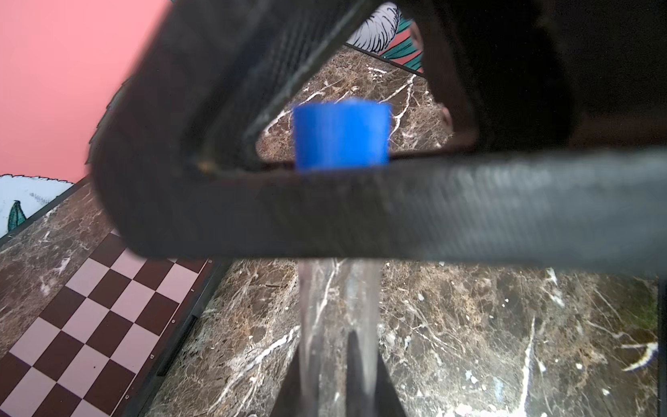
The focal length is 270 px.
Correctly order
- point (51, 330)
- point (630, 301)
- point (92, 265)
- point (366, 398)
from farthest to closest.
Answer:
point (630, 301)
point (92, 265)
point (51, 330)
point (366, 398)

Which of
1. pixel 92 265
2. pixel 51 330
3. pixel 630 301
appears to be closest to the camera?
pixel 51 330

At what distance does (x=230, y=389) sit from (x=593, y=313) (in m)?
0.414

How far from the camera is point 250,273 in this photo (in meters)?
0.337

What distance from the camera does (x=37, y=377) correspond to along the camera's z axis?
256mm

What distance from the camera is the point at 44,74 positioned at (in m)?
0.331

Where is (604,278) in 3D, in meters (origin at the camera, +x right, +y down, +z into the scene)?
(0.339, 0.080, 0.347)

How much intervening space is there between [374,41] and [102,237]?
63.3 centimetres

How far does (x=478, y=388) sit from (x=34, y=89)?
0.615 m

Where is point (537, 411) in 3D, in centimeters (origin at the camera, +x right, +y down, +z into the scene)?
(20.1, 18.6, 28.1)

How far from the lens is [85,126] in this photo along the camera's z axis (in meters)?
0.394

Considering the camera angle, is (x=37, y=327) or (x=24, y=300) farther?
(x=24, y=300)

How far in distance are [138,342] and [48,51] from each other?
354 mm

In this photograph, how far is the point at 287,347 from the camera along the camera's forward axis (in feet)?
0.988

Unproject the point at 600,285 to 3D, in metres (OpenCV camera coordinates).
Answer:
(0.328, 0.087, 0.342)

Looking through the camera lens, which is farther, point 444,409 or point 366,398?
point 444,409

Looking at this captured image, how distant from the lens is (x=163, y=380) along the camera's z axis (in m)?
0.279

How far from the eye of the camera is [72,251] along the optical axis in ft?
1.127

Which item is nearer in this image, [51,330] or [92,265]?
[51,330]

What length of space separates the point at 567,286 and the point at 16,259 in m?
0.682

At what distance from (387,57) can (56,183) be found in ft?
2.185

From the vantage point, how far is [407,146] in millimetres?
443

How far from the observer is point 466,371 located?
0.295 metres
